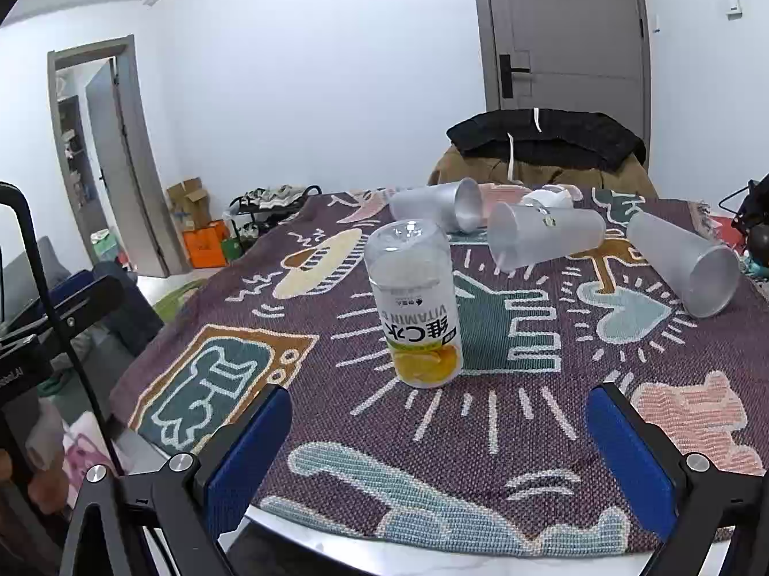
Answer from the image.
To grasp the labelled bottle, the gripper must open about 5.8 cm.
The labelled bottle has a depth from the camera of 23.5 cm.
Ranking the patterned cloth and the frosted translucent cup at x=702, y=272 by depth, the farther comes out as the frosted translucent cup.
Between the patterned cloth at x=491, y=462 and the frosted translucent cup at x=702, y=272, the distance is 28.2 cm.
